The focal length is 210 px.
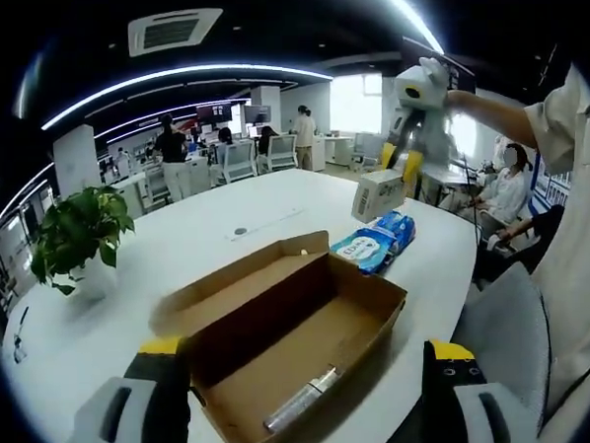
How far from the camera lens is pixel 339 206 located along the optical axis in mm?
755

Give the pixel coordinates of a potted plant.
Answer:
(76,235)

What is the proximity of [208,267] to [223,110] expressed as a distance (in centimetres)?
321.4

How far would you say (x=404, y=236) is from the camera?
1.606 feet

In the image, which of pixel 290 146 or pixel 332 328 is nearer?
pixel 332 328

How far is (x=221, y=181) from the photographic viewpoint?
108.23 inches

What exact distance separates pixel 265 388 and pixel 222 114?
3.50m

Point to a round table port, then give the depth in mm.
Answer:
(240, 230), 636 mm

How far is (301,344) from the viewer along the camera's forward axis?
27.9 cm

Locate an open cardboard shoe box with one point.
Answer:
(362, 302)

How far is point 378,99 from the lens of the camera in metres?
3.94

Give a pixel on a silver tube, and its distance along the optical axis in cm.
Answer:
[300, 403], 17.4 cm

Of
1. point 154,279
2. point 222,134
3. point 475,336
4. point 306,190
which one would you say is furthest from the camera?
point 222,134

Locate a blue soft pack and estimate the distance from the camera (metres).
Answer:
(374, 243), 0.450 metres

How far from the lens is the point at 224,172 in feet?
8.48

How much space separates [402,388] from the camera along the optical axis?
19.0 cm

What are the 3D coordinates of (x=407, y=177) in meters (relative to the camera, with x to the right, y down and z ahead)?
(0.162, -0.069, 0.266)

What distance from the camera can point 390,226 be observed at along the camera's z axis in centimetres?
49.7

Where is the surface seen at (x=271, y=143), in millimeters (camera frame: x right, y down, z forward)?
(-353, -1166, 2946)

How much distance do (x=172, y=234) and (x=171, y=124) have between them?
7.759 ft

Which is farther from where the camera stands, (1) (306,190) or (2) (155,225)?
(1) (306,190)

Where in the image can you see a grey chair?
[505,333]

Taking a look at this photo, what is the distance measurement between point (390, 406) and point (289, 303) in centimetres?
22.5
